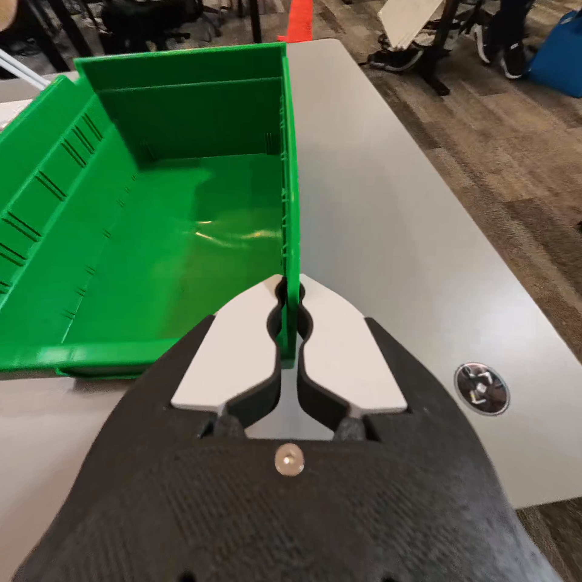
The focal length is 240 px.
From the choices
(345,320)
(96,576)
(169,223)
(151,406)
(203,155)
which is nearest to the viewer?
(96,576)

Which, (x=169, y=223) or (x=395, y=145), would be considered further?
(x=395, y=145)

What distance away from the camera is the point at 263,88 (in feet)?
0.86

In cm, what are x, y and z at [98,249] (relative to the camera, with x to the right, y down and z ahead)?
(-19.0, -4.1, 24.1)

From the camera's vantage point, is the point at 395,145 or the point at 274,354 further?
the point at 395,145

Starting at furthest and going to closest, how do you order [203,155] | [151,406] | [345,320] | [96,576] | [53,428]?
[203,155], [53,428], [345,320], [151,406], [96,576]

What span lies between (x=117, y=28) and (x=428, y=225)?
2329 mm

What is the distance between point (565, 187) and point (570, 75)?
1063 mm

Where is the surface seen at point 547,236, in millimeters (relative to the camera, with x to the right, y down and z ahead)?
(1149, -245, 1093)

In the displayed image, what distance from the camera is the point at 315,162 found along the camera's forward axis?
1.013 feet

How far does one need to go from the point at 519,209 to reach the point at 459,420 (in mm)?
1601

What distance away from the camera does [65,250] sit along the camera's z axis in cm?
21.0

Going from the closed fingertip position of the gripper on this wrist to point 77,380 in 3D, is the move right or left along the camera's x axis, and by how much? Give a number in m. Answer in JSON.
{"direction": "left", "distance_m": 0.165}

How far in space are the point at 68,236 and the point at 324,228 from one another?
233 mm

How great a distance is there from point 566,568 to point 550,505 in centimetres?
12.2

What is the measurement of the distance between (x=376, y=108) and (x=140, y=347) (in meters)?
0.44

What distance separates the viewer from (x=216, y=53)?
0.24 m

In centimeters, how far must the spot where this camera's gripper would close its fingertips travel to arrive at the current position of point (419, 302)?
12.6

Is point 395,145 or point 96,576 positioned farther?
point 395,145

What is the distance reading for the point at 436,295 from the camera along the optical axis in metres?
0.21

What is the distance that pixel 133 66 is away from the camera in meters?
0.24

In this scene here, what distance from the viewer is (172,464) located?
0.162 feet

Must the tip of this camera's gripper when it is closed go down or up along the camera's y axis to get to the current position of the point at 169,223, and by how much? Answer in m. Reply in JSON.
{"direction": "up", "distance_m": 0.066}

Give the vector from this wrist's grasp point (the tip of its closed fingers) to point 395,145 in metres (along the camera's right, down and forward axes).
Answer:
(0.136, -0.183, 0.173)

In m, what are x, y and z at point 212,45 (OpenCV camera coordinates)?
(-0.802, -2.505, 2.489)

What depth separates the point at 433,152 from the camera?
1.43 meters

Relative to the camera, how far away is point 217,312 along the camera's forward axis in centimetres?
9.8
